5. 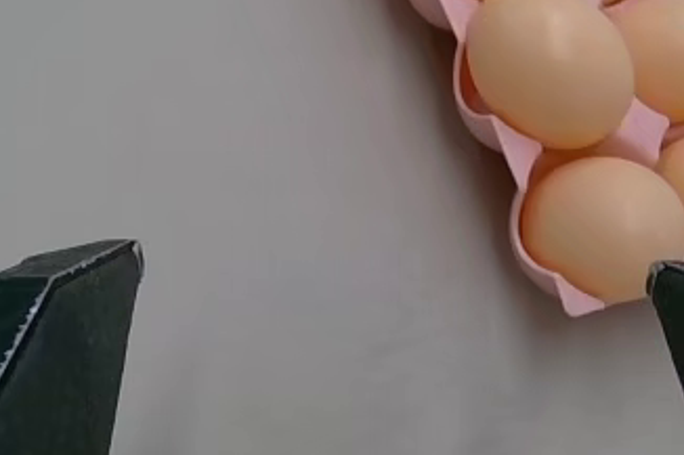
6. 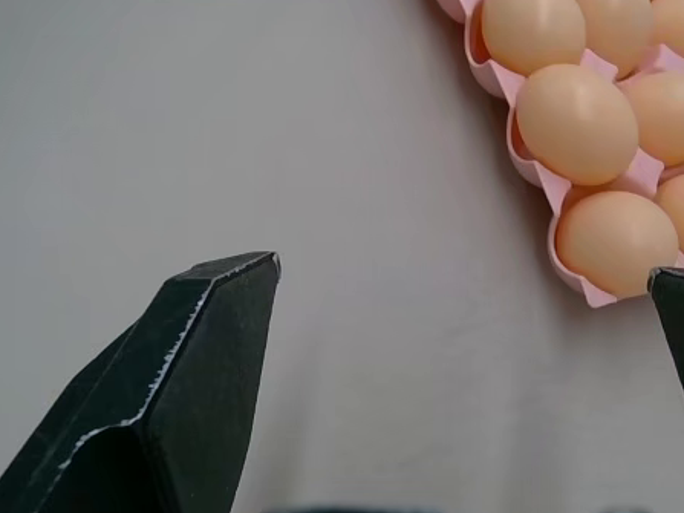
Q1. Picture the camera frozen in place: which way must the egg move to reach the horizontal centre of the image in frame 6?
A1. left

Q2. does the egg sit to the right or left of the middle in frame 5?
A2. right

